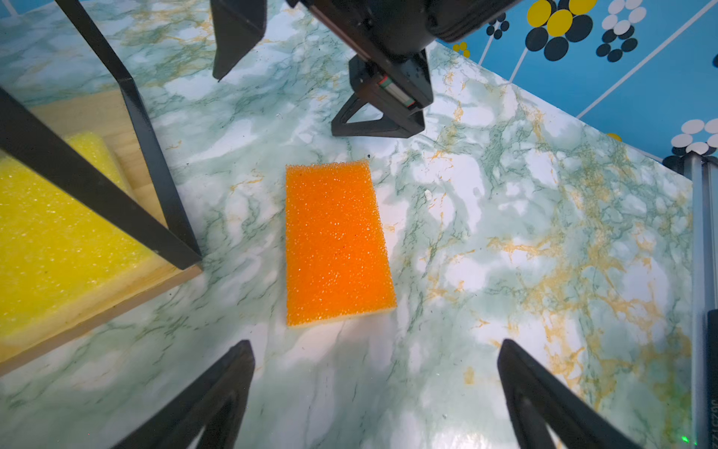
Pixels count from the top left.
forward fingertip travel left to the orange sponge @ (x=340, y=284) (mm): 64
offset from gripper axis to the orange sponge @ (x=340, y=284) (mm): left: 21 / down: 26
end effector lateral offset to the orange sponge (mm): left: 21
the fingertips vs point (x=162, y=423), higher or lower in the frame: higher
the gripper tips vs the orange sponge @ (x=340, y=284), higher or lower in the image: lower
